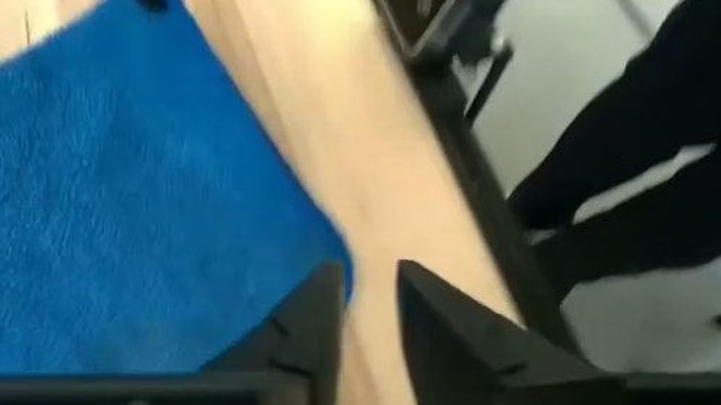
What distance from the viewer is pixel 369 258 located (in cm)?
17.1

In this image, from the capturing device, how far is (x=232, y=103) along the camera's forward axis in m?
0.178

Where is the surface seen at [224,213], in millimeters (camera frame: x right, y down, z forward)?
(-48, 4, 160)

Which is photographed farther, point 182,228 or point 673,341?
point 673,341

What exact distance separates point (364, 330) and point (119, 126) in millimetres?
114

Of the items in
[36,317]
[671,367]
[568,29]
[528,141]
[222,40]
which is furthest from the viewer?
[568,29]

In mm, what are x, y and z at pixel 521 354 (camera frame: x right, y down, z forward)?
(22, 21, 64)

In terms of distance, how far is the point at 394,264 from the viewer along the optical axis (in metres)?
0.173

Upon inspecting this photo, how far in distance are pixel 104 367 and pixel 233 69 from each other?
0.394ft

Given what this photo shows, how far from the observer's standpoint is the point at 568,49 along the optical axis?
154.6 cm

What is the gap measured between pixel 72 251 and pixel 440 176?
0.139 metres

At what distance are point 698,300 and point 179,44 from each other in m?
1.466

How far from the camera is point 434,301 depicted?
0.270ft

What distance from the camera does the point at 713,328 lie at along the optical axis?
4.023 feet

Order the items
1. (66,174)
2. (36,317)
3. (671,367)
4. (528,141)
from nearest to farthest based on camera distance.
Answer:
(36,317)
(66,174)
(671,367)
(528,141)

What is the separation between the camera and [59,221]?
141 millimetres

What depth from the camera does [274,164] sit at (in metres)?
0.174

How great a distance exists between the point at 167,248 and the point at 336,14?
0.134 m

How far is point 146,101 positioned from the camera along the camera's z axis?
168 mm

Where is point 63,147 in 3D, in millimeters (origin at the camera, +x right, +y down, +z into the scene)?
(-103, -19, 152)

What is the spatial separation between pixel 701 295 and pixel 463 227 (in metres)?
1.387

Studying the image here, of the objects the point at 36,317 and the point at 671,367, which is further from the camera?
the point at 671,367
